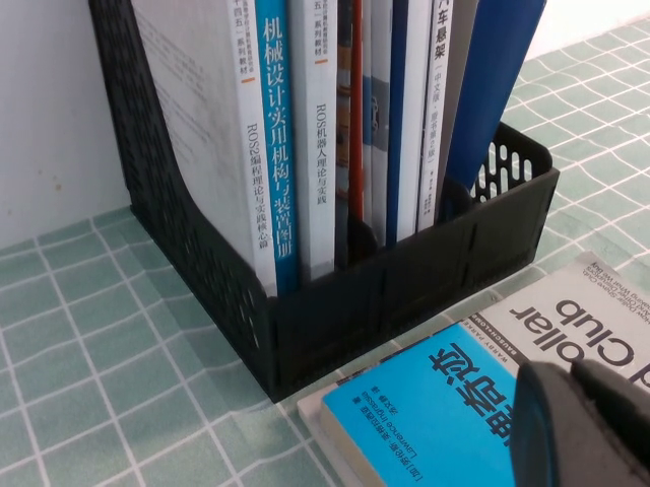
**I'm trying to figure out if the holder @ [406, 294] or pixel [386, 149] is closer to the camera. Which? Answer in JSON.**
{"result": "pixel [386, 149]"}

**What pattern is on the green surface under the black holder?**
A grid of white lines

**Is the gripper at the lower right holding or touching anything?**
The dark gripper is over the book lying flat with the blue and white cover, but I can't tell for sure whether it is touching it.

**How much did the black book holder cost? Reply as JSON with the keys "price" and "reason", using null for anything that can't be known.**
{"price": null, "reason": "The photo doesn't show what the holder cost."}

